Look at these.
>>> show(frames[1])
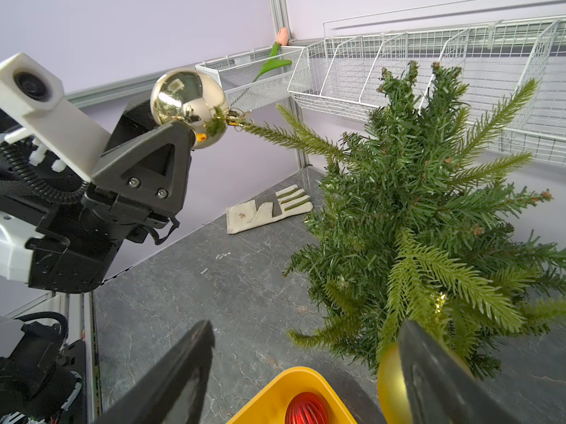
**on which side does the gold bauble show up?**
right

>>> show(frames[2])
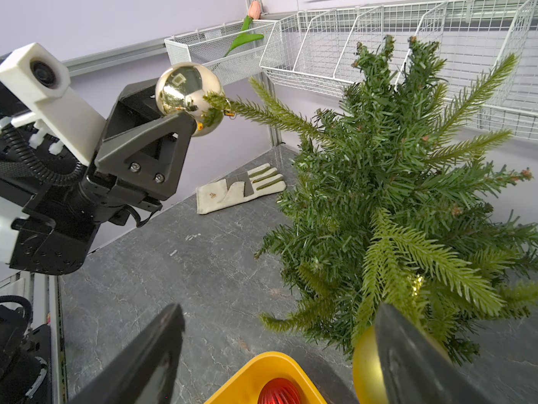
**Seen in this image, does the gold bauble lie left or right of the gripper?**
left

